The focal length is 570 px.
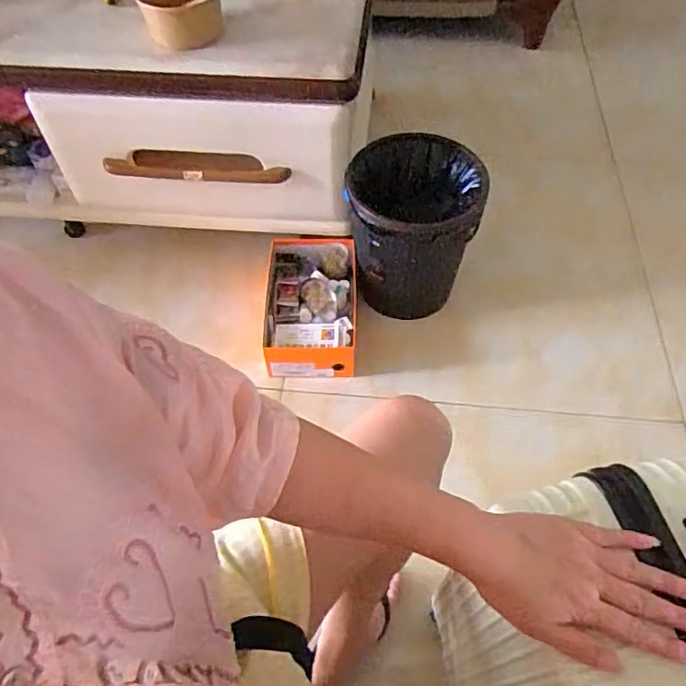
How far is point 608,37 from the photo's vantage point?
1802mm

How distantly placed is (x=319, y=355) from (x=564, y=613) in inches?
28.49

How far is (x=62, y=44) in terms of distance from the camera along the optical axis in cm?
93.2

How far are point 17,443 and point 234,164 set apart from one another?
0.891m

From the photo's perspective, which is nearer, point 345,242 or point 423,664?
point 423,664

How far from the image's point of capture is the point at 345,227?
119.3cm

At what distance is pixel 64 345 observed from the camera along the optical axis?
27.3 cm

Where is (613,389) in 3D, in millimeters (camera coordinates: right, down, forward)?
(528, 91, 1107)

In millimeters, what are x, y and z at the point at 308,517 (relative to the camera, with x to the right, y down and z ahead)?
(-28, 140, 456)

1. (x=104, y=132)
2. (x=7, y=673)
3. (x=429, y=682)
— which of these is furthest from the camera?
(x=104, y=132)

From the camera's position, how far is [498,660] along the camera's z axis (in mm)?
543

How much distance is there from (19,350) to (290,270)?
101.7 cm

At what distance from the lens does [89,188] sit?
110.9 cm

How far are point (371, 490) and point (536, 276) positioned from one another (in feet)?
3.364

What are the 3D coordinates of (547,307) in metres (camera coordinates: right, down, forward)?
(0.457, -0.080, 1.271)

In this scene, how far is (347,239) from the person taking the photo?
1.211 meters

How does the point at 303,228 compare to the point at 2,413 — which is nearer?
the point at 2,413

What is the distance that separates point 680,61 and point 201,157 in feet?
5.196

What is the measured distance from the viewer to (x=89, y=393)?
0.284 meters

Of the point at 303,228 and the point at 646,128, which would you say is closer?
the point at 303,228

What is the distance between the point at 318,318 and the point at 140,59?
54.3cm

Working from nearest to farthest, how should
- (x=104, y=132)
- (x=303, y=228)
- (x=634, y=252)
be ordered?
(x=104, y=132) < (x=303, y=228) < (x=634, y=252)

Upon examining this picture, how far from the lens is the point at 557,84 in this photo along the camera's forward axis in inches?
62.36
